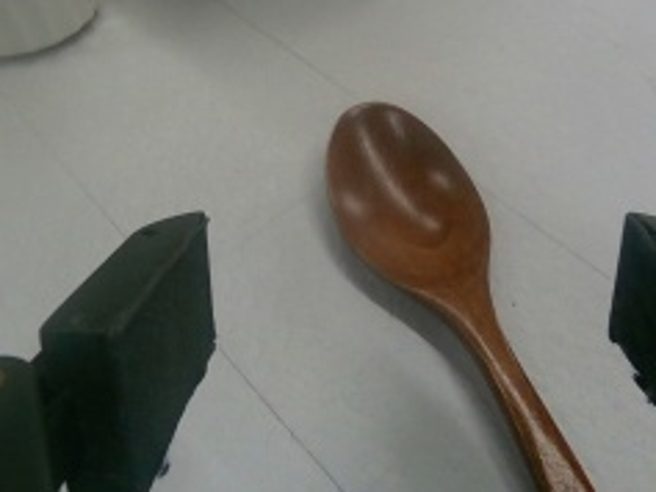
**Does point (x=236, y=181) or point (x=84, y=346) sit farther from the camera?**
point (x=236, y=181)

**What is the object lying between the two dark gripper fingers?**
A spoon

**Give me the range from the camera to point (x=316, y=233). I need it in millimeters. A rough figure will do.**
180 mm

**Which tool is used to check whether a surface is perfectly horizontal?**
A spirit level

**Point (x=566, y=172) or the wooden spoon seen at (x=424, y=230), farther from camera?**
point (x=566, y=172)

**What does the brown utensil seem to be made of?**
Polished wood

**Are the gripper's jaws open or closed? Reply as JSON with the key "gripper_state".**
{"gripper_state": "open"}

